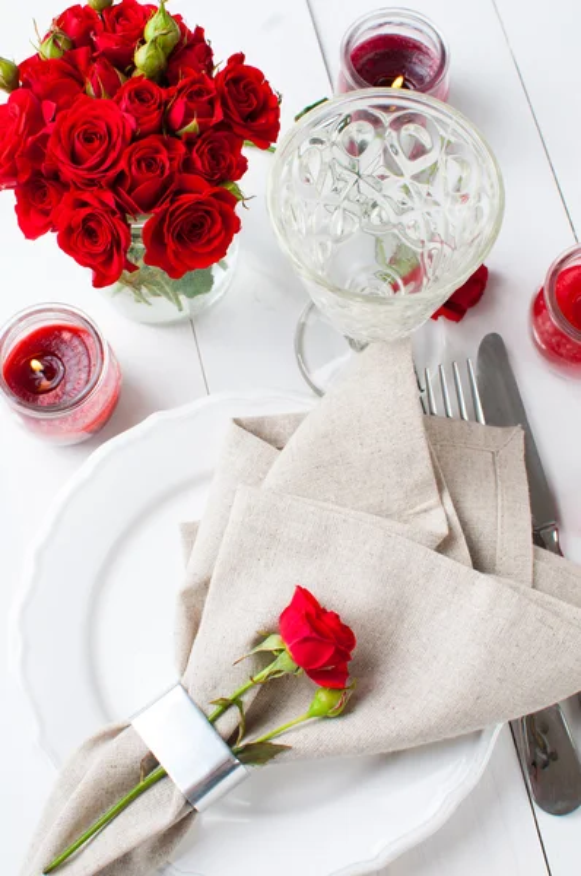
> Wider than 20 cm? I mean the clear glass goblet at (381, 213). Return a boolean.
false
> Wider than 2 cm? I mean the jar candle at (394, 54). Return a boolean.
true
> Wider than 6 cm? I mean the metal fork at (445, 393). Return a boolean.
false
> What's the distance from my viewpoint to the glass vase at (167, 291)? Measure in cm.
62.0 cm
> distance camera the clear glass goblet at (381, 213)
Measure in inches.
25.1 in
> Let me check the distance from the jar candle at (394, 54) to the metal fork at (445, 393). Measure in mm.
173 mm
